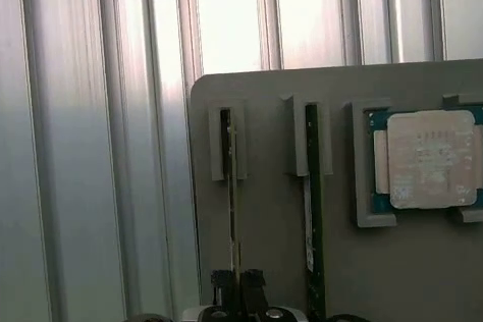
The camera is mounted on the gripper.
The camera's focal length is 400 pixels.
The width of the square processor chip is 3.8 centimeters.
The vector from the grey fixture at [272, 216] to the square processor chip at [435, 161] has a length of 7.6 centimeters.
